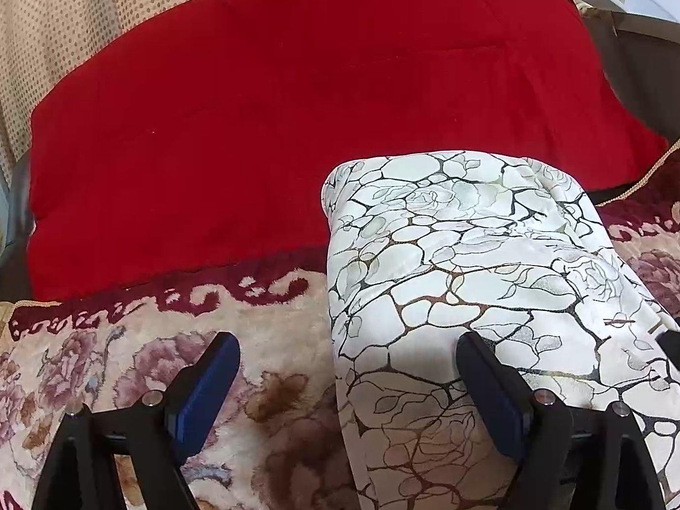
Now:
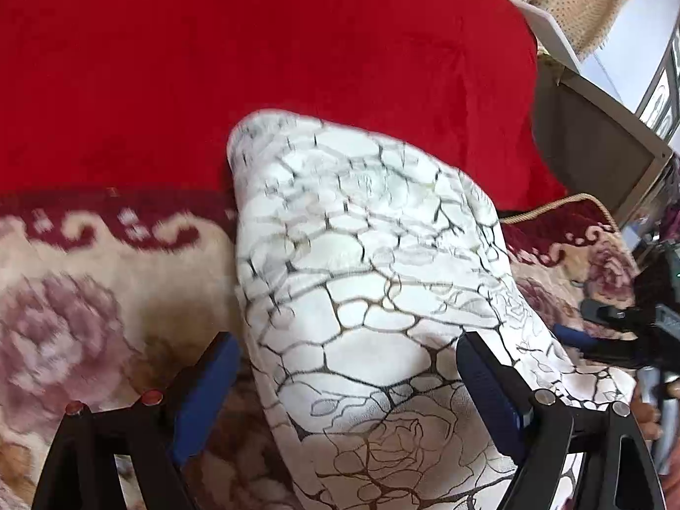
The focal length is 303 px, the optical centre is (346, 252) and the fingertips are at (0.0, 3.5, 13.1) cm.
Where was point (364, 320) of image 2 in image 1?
[428, 317]
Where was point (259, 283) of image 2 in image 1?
[340, 303]
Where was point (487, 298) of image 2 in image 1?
[562, 273]
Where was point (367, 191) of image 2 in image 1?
[434, 204]
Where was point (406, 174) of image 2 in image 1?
[470, 177]
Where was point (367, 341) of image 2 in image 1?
[429, 337]
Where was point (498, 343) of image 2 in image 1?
[572, 324]
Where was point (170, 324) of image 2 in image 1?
[282, 360]
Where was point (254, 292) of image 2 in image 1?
[336, 312]
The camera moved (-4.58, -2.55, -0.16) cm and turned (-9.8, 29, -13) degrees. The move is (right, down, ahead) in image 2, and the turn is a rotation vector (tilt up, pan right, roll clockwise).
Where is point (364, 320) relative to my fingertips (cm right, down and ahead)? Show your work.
Same point in image 1: (428, 317)
Lens distortion: small
Corrected for the turn = (428, 317) rotated by (9.8, -29, 13) degrees = (261, 263)
Shift in x = 261 - 364 = -103 px
Pixels from centre = 261 - 346 = -85 px
Depth = (focal length * move right - pixels from centre * move ahead) / shift = (303 * (-4.58) - (-85) * (-0.16)) / (-103) = (-1387.74 - 13.6) / (-103) = -1401.34 / (-103) = 13.6 cm
Right of the camera = (x - centre x) * depth / focal length = (364 - 346) * 13.6 / 303 = 0.8 cm
Down from the camera = (y - centre y) * depth / focal length = (320 - 252) * 13.6 / 303 = 3.1 cm
From the fingertips = (right, down, depth) - fingertips = (0.8, 3.1, 13.6) - (0.0, 3.5, 13.1) = (0.8, -0.4, 0.5) cm
Between the fingers? maybe
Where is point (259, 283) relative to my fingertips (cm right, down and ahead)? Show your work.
Same point in image 1: (340, 303)
Lens distortion: small
Corrected for the turn = (340, 303) rotated by (9.8, -29, 13) degrees = (165, 231)
Shift in x = 165 - 259 = -94 px
Pixels from centre = 165 - 346 = -181 px
Depth = (focal length * move right - pixels from centre * move ahead) / shift = (303 * (-4.58) - (-181) * (-0.16)) / (-94) = (-1387.74 - 28.96) / (-94) = -1416.7 / (-94) = 15.1 cm
Right of the camera ~ -4.5 cm
Down from the camera ~ 1.6 cm
From the fingertips = (right, down, depth) - fingertips = (-4.5, 1.6, 15.1) - (0.0, 3.5, 13.1) = (-4.5, -1.9, 2.0) cm
Between the fingers? no
